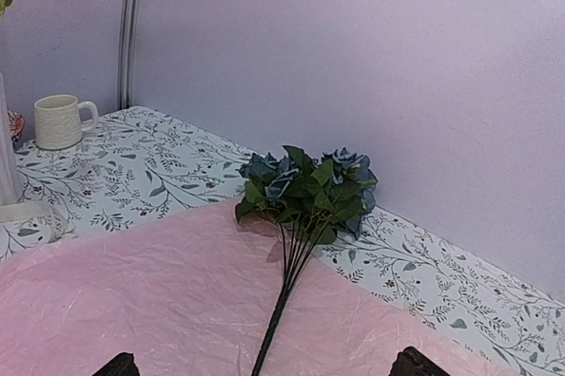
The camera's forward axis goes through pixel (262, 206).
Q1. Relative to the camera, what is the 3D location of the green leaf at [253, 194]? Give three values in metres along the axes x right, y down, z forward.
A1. (-0.012, -0.017, 0.467)

